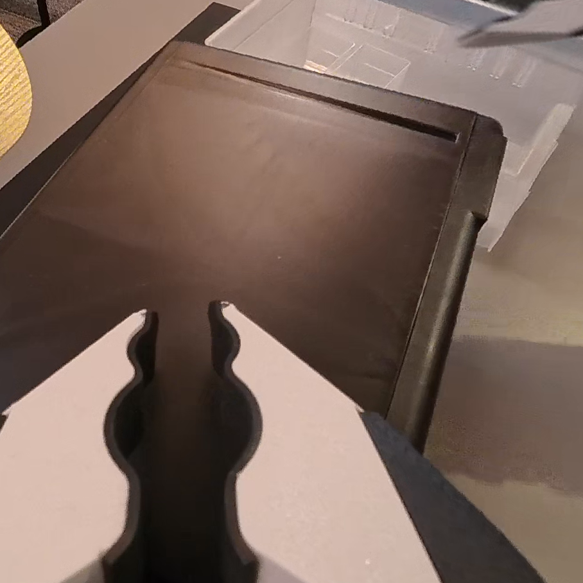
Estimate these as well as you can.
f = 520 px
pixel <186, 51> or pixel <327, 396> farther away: pixel <186, 51>
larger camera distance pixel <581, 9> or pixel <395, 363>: pixel <581, 9>
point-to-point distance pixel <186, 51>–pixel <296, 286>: 15 centimeters
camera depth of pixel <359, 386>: 16 centimeters
